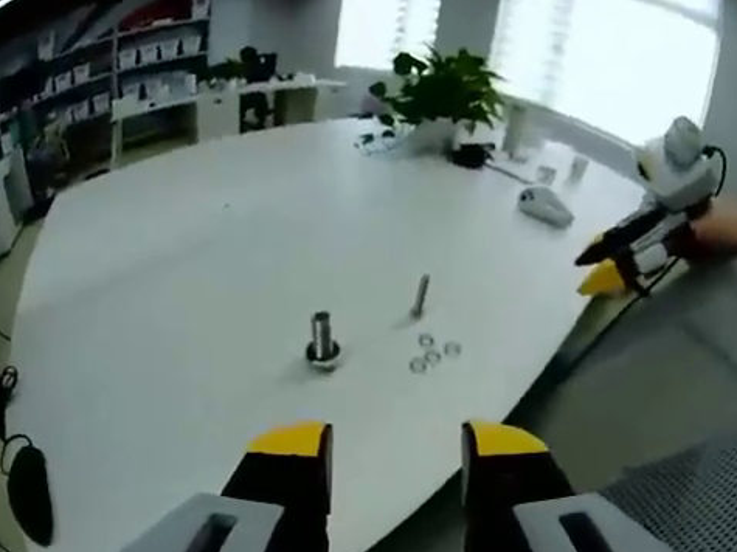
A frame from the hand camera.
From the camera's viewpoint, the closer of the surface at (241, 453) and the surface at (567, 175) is the surface at (241, 453).
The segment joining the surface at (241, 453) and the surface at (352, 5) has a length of 4.73 meters.
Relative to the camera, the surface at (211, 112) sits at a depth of 2.50 meters.
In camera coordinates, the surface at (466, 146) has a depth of 0.95 meters.
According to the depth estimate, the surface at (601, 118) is 1.75 meters from the camera.
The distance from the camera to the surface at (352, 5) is 3.21 meters.
